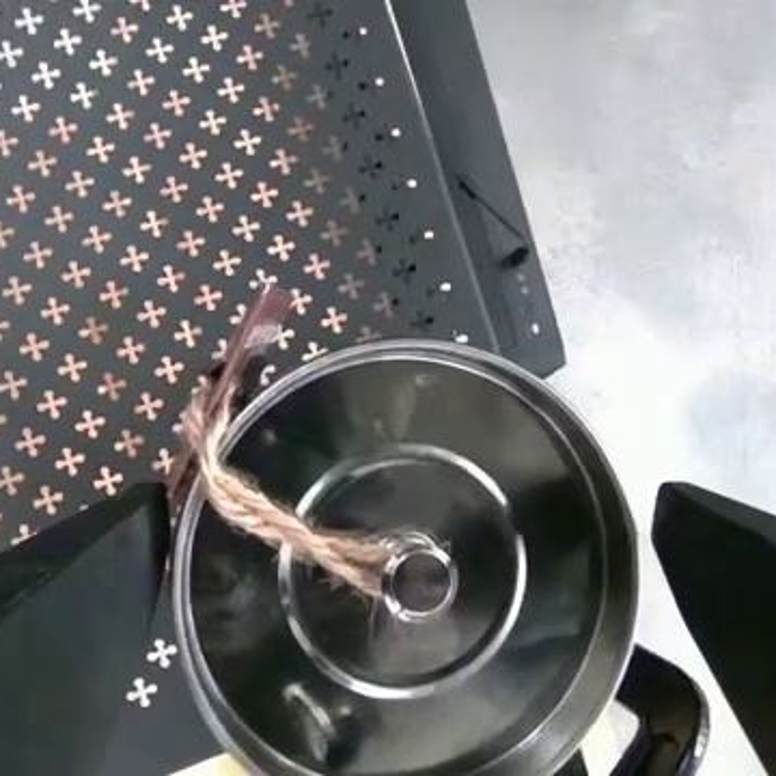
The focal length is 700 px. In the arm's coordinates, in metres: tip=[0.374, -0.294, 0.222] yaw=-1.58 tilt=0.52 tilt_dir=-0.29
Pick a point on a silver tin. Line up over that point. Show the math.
Silver tin: at (399, 572)
Spot straight below the gripper: (413, 505)
Error right in the picture ≈ -0.003 m
Error up in the picture ≈ -0.011 m
Picture right, in the arm's axes = (cos(yaw), sin(yaw)) = (cos(-1.58), sin(-1.58)) = (-0.009, -1.000)
Picture up, in the arm's axes = (-sin(yaw), cos(yaw)) = (1.000, -0.009)
Move = error right × picture right + error up × picture up = -0.003 × (-0.009, -1.000) + (-0.011) × (1.000, -0.009) = (-0.011, 0.003) m
Target = tip + move = (0.374, -0.294) + (-0.011, 0.003) = (0.363, -0.291) m
Length of the move = √((-0.011)² + 0.003²) = 0.011 m
Lined up to begin with (within 0.02 m)? 0.011 < 0.02, so yes
